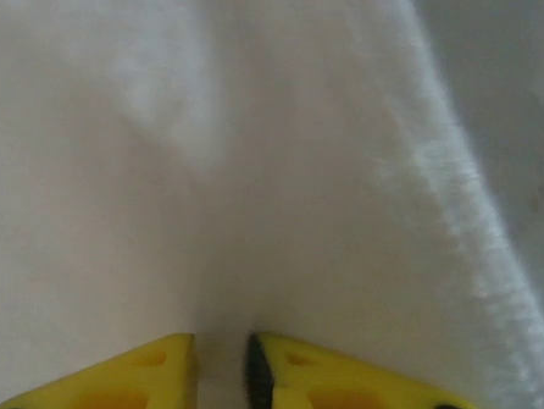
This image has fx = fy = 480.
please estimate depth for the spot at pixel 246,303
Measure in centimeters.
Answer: Somewhere near 9.1 cm.
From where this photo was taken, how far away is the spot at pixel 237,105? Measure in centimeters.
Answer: It's 7.5 cm away.
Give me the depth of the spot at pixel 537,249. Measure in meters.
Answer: Its depth is about 0.073 m.
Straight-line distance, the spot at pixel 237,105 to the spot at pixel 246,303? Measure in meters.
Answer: Around 0.037 m.
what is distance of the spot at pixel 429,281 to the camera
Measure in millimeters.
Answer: The camera is 80 mm from the spot at pixel 429,281.
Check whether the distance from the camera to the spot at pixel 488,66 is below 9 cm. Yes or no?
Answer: Yes
